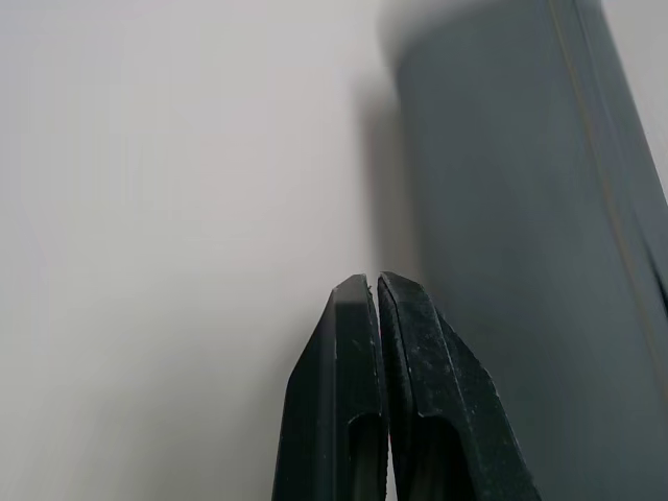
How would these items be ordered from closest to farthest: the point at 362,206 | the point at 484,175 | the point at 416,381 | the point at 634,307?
the point at 416,381 < the point at 634,307 < the point at 484,175 < the point at 362,206

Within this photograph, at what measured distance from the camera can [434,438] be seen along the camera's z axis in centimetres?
5.8

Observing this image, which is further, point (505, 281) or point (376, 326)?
point (505, 281)

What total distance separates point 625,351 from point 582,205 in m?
0.032

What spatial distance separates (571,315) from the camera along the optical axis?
85mm

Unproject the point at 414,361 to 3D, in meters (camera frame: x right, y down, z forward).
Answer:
(0.013, 0.017, 0.064)

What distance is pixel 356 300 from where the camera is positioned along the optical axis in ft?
0.257

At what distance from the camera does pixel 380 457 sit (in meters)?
0.061

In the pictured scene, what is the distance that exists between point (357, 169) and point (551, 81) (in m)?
0.070

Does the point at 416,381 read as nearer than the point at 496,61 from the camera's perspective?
Yes

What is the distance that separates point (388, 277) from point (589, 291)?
0.042m

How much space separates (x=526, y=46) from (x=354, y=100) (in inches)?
2.76

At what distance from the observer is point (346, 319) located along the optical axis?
7.3 cm

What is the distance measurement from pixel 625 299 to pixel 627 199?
0.024m

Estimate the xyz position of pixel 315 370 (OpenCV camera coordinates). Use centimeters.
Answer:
(-0.3, 1.8, 6.4)

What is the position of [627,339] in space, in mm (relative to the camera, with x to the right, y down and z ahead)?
(58, 17, 80)

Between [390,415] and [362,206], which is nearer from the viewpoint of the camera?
[390,415]

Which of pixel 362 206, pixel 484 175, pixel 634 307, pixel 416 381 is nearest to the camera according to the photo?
pixel 416 381

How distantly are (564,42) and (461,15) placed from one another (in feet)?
0.102

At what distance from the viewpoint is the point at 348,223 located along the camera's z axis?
0.148 metres

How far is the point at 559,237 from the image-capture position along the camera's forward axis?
91mm

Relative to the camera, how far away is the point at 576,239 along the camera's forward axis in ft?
0.295

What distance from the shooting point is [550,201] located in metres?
0.095
